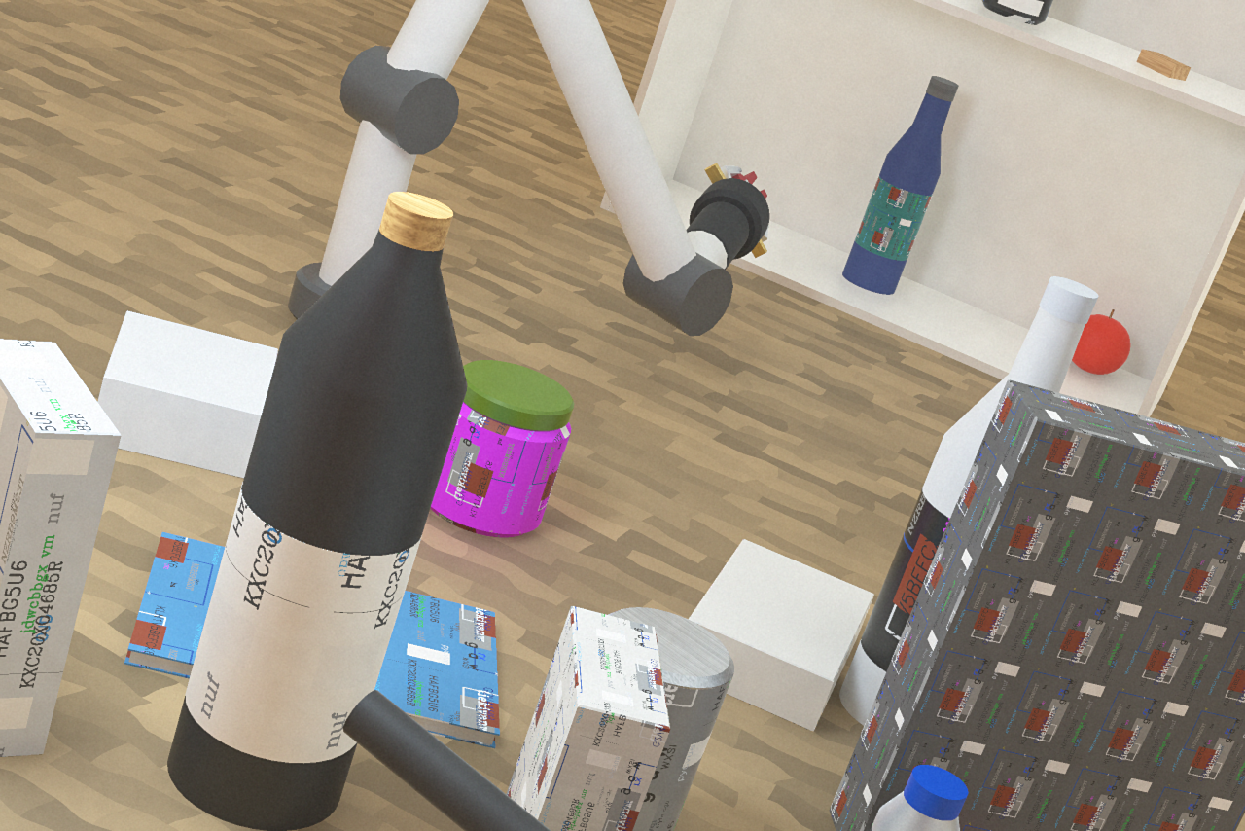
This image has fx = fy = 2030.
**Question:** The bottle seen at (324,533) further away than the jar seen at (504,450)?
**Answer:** nope

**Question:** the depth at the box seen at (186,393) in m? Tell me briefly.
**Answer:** Roughly 1.29 meters.

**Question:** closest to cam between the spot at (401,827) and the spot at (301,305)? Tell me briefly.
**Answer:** That would be the spot at (401,827).

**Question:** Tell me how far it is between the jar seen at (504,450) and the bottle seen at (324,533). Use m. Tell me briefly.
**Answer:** 0.41 meters or so.

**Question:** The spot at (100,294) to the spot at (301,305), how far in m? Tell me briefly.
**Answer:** Just about 0.15 meters.

